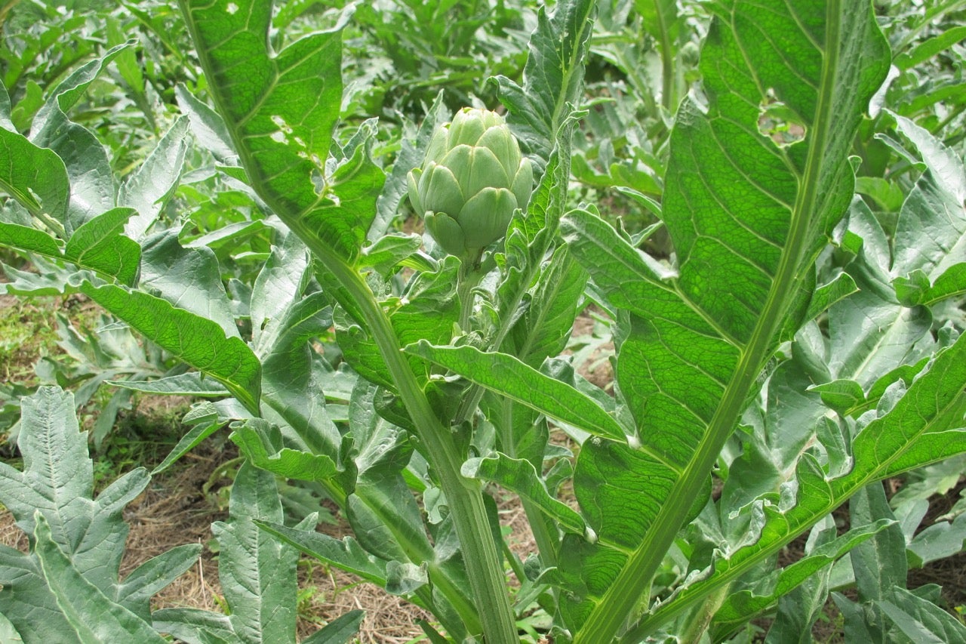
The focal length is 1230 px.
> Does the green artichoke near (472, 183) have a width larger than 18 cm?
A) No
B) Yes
A
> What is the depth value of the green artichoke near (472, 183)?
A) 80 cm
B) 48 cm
A
